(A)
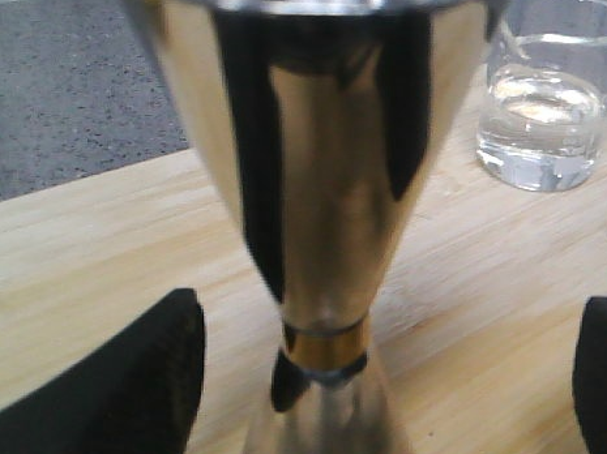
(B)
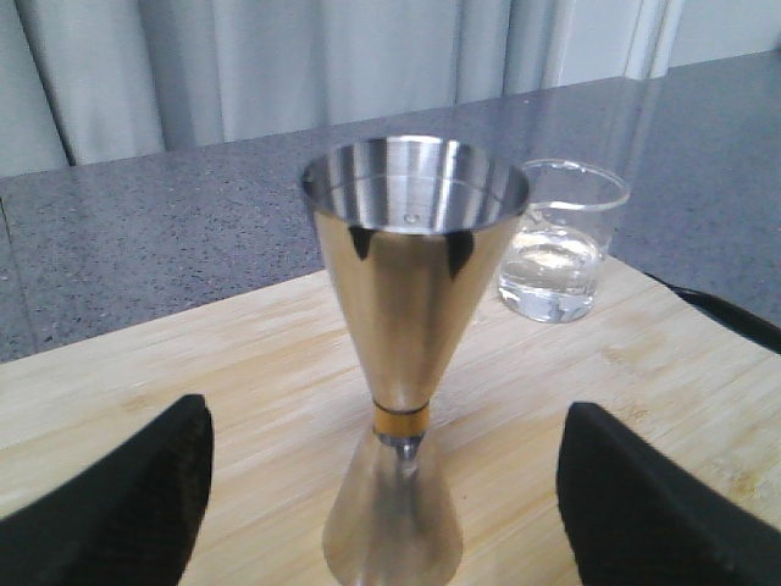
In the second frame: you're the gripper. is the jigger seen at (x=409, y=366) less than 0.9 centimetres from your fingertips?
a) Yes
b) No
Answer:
b
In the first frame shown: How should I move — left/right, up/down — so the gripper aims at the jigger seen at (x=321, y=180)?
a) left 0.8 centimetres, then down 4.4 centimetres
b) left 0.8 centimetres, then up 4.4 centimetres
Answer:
b
